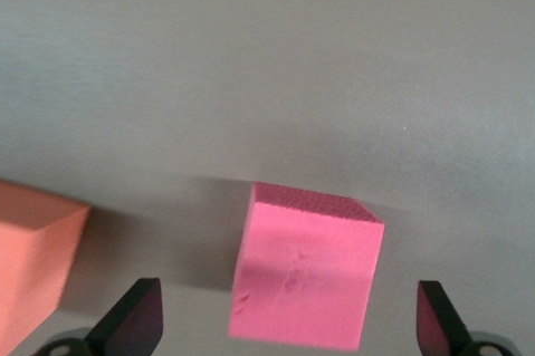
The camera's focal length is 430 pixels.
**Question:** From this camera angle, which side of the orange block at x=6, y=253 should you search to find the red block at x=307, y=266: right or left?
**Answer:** right

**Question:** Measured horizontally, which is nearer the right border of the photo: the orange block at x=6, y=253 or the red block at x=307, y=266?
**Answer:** the red block

